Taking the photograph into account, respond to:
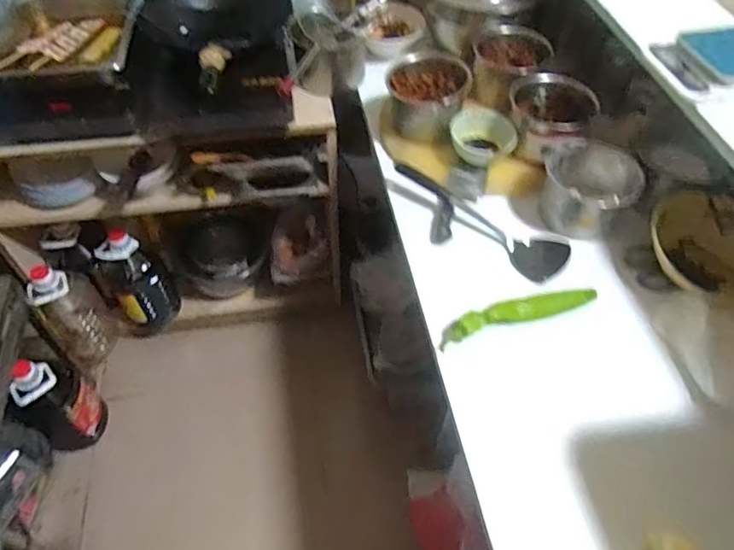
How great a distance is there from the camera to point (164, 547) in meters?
1.275

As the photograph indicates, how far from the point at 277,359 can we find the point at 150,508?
18.96 inches

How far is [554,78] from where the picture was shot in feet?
3.081

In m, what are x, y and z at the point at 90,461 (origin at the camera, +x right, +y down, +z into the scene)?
(-0.685, 0.462, 1.346)

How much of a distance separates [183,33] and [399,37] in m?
0.459

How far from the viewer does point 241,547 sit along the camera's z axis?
1.287 metres

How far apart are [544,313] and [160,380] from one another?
1100mm

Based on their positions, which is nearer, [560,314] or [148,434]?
[560,314]

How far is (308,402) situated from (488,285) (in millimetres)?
802

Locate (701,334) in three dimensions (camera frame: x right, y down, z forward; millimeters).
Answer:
(464, 82, 752)

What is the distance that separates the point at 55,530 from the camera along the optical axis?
1.259m

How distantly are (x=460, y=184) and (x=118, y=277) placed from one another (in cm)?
93.5

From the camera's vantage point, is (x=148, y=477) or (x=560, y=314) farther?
(x=148, y=477)

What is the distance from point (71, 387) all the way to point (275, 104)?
0.783m

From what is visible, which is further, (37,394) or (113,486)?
(113,486)

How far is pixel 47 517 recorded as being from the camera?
4.146 ft

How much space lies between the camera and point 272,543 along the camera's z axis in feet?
4.256

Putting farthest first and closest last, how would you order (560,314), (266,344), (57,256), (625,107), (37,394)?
(266,344)
(57,256)
(37,394)
(625,107)
(560,314)

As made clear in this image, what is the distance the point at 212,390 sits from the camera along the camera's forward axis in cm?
150.2

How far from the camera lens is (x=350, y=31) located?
108.0 centimetres

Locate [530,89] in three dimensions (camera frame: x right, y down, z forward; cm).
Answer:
(29.0, -33.0, 96.3)

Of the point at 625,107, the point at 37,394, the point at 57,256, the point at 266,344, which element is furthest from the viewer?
the point at 266,344

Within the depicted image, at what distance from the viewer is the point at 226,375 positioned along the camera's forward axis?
4.987 ft
